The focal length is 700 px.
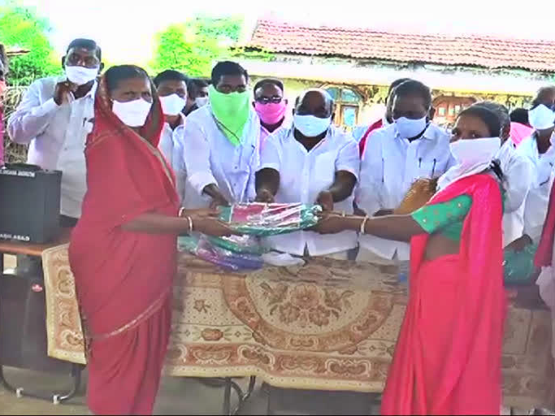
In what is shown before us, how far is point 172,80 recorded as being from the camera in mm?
2945

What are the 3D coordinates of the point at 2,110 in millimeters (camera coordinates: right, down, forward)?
(-1215, -430, 3093)

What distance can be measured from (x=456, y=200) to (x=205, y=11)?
1.25 m

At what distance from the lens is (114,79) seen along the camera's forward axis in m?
2.40

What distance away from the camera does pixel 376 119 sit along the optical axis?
10.6ft

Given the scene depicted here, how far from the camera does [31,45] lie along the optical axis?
292cm

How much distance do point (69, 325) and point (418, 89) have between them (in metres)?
1.75

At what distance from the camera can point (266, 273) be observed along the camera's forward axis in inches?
109

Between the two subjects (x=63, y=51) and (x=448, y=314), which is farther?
(x=63, y=51)

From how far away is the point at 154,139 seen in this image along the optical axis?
2469mm

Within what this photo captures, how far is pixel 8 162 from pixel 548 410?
8.33 ft

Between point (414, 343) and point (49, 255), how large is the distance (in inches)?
58.5

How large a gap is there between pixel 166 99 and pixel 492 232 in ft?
4.97

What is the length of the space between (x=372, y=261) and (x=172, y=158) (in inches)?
38.0

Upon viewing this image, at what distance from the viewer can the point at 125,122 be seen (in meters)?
2.38

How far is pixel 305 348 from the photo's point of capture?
2.73 m

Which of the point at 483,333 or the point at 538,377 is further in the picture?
the point at 538,377

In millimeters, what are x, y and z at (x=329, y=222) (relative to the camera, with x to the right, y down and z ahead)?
(197, 54, 2643)

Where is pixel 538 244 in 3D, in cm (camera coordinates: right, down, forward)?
(105, 15, 279)

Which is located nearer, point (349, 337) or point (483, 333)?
point (483, 333)

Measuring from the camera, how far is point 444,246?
90.0 inches
